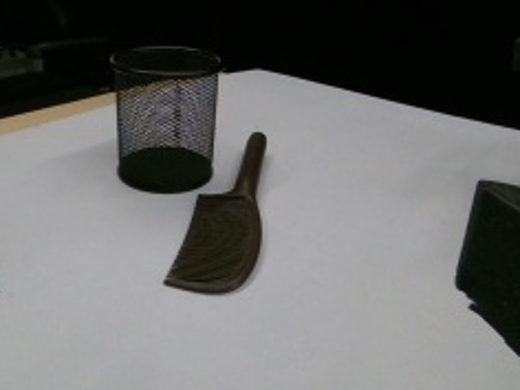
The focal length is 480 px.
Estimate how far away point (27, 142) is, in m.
0.471
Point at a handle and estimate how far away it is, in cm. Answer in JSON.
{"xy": [250, 172], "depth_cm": 39.4}
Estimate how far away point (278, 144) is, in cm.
49.4
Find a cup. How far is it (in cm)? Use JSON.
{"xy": [166, 76], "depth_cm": 33.9}
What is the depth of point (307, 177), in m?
0.427
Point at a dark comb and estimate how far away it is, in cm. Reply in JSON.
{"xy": [217, 256], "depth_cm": 30.7}
